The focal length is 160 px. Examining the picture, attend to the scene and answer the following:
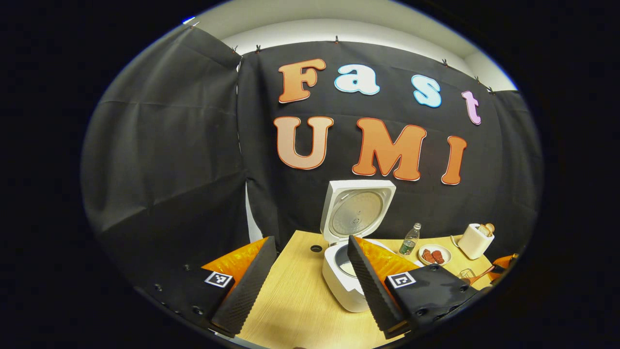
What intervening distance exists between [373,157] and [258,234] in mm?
989

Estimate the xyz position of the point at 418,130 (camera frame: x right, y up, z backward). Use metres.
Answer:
(0.532, 0.262, -0.591)

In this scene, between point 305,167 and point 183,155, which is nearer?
point 183,155

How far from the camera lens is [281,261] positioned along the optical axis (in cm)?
57.4

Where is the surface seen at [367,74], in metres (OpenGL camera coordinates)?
(0.302, 0.606, -0.601)

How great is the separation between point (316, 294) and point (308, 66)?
47.76 inches

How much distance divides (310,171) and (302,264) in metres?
0.524

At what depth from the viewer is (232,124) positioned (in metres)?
0.778

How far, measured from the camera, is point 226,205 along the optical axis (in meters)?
0.729

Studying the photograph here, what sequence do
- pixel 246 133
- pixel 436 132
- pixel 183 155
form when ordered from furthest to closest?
1. pixel 246 133
2. pixel 436 132
3. pixel 183 155

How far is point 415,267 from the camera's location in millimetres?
73

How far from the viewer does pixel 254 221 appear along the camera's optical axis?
1026mm

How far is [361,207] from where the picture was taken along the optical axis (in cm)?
45.7

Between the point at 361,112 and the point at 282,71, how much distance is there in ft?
1.851

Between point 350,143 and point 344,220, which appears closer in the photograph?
point 344,220

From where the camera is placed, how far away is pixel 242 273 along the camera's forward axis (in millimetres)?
77

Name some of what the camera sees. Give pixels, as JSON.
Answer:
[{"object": "wooden bench", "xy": [290, 310]}]

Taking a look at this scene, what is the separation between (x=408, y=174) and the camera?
25.84 inches
